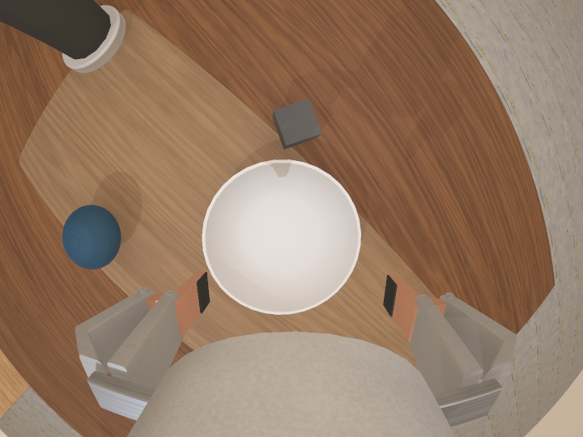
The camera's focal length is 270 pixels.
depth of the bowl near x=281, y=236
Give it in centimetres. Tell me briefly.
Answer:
The bowl near x=281, y=236 is at a depth of 27.1 cm.
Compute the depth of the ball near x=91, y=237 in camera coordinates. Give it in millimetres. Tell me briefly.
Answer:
The distance between the lens and the ball near x=91, y=237 is 198 mm.
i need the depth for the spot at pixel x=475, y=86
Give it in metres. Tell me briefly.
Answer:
The spot at pixel x=475, y=86 lies at roughly 0.270 m from the camera.
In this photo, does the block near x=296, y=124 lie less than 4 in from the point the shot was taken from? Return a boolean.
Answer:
False
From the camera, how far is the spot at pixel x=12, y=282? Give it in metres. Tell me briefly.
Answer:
The spot at pixel x=12, y=282 appears at a camera distance of 0.248 m.
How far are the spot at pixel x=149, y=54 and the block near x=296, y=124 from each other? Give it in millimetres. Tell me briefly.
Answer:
The spot at pixel x=149, y=54 and the block near x=296, y=124 sit about 191 mm from each other.
